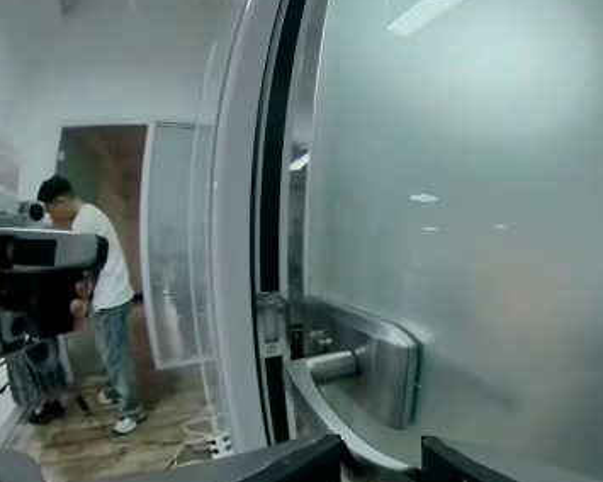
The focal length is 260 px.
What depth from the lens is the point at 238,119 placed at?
27.1cm

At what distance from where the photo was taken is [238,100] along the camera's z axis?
27.2 centimetres

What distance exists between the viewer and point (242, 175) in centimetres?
26.7

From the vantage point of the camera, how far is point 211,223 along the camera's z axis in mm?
275

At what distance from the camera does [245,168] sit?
0.877 feet

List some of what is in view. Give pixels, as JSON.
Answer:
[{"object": "handle", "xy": [320, 413]}, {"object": "person", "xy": [101, 291]}]

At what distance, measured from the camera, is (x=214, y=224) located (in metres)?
0.267

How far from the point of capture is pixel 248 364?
25.4 cm
